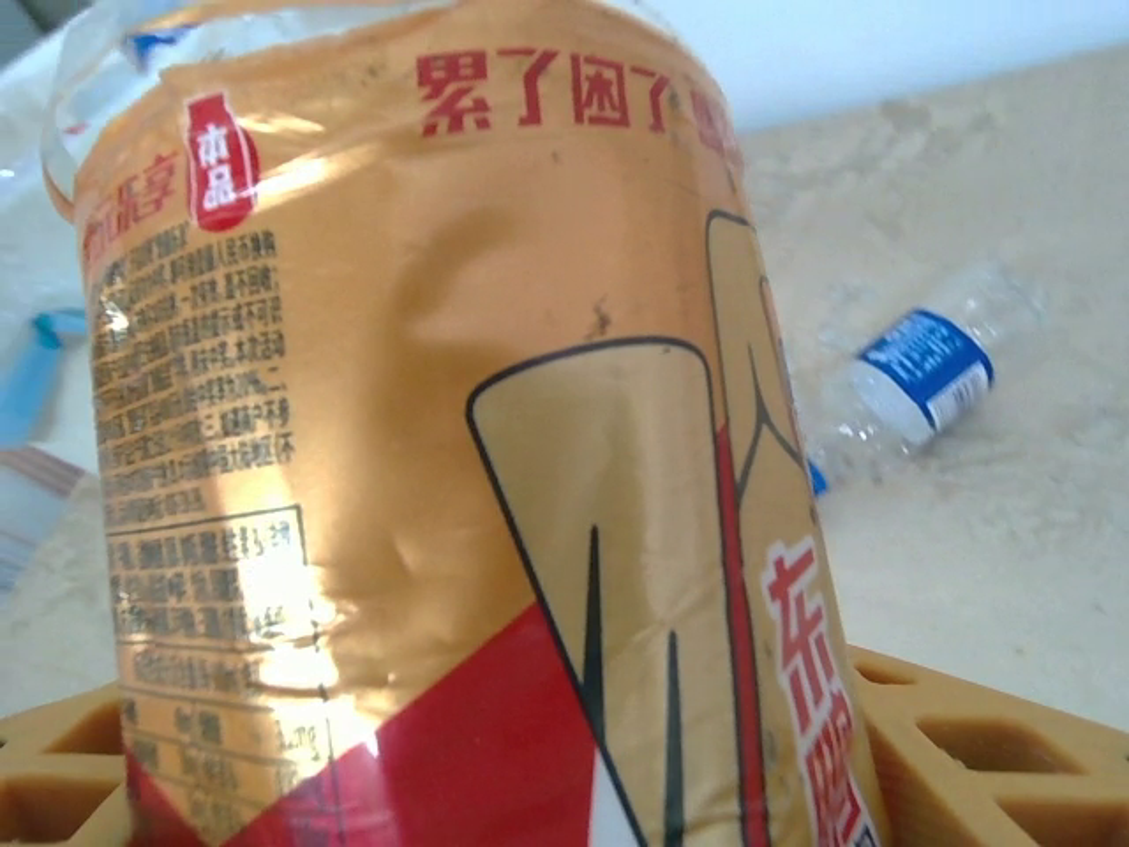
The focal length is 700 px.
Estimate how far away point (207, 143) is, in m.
0.056
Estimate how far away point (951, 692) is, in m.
0.071
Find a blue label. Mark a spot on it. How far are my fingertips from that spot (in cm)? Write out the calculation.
Where the fingertips would meet: pixel (565, 670), depth ~ 9.4 cm
Blue label: pixel (927, 353), depth ~ 33.6 cm
Ahead = object depth - fingertip depth = 33.6 - 9.4 = 24.2 cm
Right of the fingertips ~ 17.8 cm
Down from the fingertips ~ -6.6 cm
Total distance = sqrt(ahead**2 + right**2 + down**2) = sqrt(24.2**2 + 17.8**2 + (-6.6)**2) = 30.8 cm
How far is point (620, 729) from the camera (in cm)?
5.0
